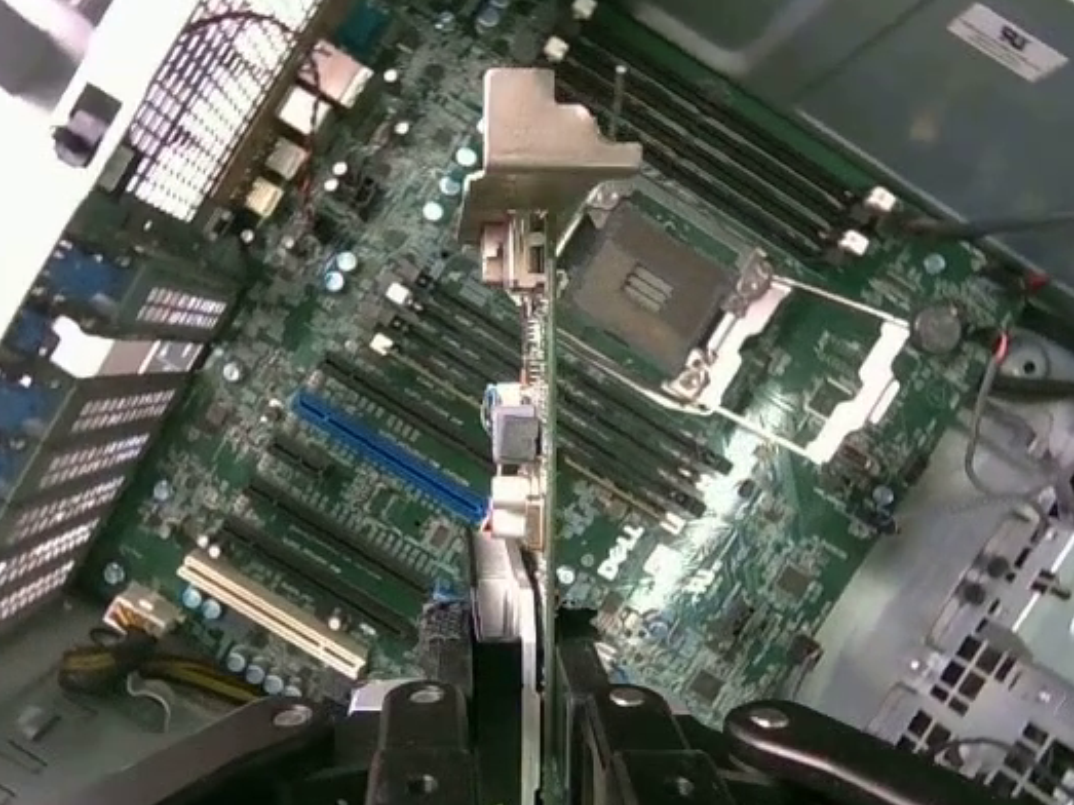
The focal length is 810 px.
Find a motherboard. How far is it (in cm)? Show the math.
Pixel: (304, 510)
Opposite edges: (233, 229), (845, 586)
Size in the image = √((845 - 233)² + (586 - 229)²) = 709 px
Real size ≈ 29.9 cm
Depth = focal length × real size / size in the image = 810 × 29.9 / 709 = 34.2 cm
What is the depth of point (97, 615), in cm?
34.2
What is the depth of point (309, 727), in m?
0.098
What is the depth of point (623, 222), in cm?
33.6
